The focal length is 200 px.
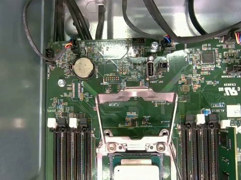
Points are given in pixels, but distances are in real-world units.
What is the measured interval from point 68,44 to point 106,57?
0.039 m

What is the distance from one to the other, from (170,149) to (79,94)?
0.105 m

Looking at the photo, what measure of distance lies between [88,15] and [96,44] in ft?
0.155

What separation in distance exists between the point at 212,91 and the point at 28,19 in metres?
0.183

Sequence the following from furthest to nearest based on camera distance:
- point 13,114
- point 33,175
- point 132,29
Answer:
point 132,29
point 33,175
point 13,114

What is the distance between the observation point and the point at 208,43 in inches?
7.89

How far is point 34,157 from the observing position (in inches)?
7.11

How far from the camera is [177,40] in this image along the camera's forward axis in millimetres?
186

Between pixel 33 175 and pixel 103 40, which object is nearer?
pixel 33 175

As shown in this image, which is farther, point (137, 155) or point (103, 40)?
point (103, 40)

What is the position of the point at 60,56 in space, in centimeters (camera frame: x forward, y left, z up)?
(20.9, 6.2, 3.4)

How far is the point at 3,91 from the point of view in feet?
0.467

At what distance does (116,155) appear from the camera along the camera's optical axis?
0.186 m

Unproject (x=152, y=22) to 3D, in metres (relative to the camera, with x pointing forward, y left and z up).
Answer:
(0.222, -0.035, 0.073)

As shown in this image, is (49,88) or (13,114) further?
(49,88)

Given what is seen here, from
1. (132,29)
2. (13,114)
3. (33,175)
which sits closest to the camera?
(13,114)

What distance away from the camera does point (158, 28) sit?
8.68 inches

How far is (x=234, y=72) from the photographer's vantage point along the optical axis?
193mm

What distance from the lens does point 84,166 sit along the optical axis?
0.623 ft

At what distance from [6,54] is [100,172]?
13.0 centimetres

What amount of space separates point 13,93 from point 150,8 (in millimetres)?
122

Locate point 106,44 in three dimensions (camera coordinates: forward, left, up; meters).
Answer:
(0.207, 0.014, 0.046)

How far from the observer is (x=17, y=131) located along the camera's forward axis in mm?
157
